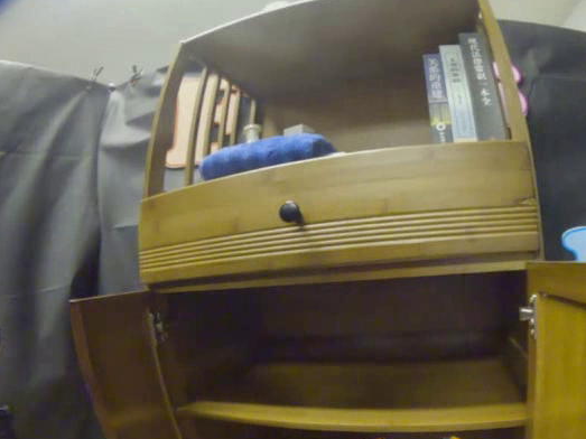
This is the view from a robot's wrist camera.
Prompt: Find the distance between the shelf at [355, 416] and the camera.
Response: 15.8 in

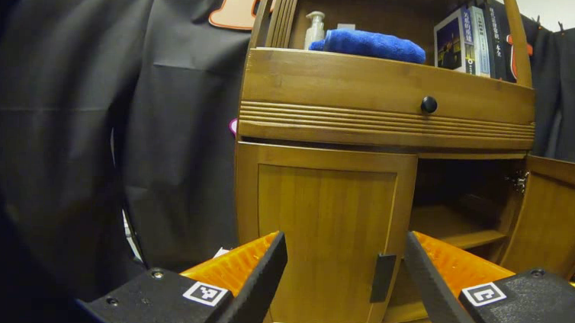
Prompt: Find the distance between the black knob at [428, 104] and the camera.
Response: 11.4 in

